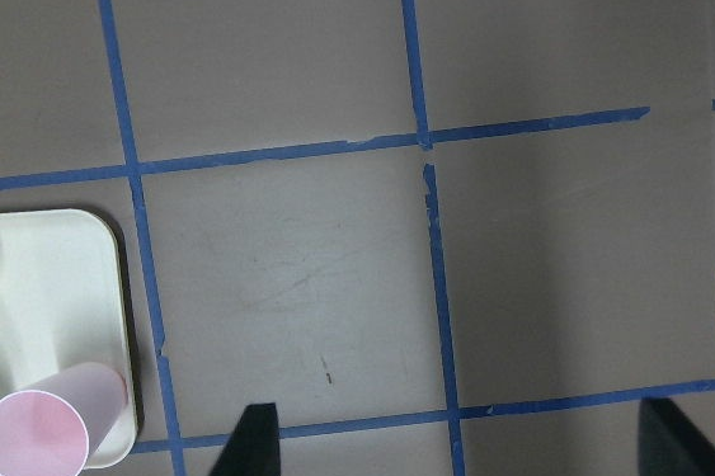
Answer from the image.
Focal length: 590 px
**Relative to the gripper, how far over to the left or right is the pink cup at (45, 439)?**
Left 30.3 cm.

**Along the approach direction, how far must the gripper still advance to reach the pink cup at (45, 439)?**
~28.4 cm.

